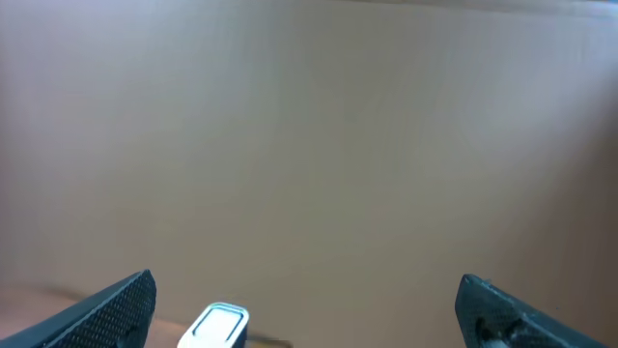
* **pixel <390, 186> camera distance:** 60.2 cm
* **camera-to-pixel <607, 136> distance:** 53.2 cm
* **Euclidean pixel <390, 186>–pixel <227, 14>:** 46.7 cm
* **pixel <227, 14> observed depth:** 62.2 cm
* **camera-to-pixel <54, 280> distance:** 74.4 cm
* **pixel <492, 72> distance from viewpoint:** 55.2 cm
